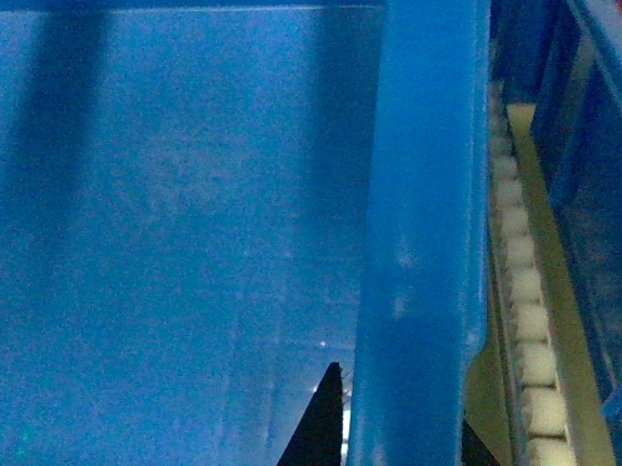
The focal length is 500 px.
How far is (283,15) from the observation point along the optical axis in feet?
0.969

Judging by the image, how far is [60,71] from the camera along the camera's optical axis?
0.304 metres

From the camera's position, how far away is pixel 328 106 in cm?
27.3

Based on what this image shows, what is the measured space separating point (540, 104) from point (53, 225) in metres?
0.391

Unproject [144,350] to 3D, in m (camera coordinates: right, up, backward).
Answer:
(-0.080, -0.057, -0.239)

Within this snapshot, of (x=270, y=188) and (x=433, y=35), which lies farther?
(x=270, y=188)

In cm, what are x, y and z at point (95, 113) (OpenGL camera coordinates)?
(-12.3, 6.8, -29.1)

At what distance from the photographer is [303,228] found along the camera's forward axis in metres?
0.252

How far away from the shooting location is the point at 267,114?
27.5cm

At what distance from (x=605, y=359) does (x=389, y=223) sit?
33.5 centimetres

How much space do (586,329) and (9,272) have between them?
0.386m

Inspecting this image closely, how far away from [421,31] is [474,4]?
11mm

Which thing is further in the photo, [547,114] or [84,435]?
[547,114]

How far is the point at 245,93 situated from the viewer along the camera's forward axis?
28.1cm

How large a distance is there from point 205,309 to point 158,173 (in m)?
0.081

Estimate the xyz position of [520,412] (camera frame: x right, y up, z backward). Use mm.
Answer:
(144, -124, -334)

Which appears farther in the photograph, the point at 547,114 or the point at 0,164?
the point at 547,114

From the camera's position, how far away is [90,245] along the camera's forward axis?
0.866 feet

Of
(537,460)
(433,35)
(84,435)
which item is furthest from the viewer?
(537,460)

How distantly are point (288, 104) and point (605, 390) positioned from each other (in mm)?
281

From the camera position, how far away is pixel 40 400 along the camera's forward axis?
236 millimetres

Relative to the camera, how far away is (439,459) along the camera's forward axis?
0.206ft

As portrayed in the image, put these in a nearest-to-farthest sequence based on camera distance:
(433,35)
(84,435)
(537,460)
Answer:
1. (433,35)
2. (84,435)
3. (537,460)
